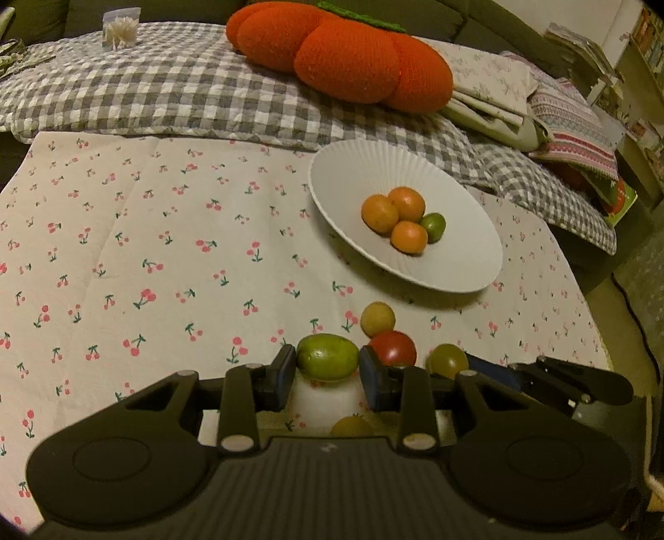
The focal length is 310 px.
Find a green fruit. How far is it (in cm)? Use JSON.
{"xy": [328, 362], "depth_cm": 15.7}
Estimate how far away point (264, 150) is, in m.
0.333
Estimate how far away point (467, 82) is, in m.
0.500
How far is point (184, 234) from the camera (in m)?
0.235
